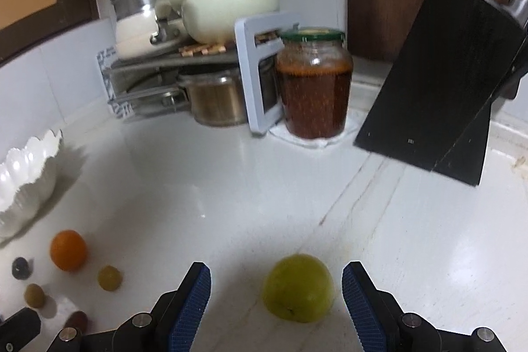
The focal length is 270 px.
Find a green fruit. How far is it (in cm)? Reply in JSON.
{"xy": [298, 287], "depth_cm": 15.8}
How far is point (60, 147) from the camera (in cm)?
32.2
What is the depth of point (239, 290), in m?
0.204
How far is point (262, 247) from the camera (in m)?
0.236
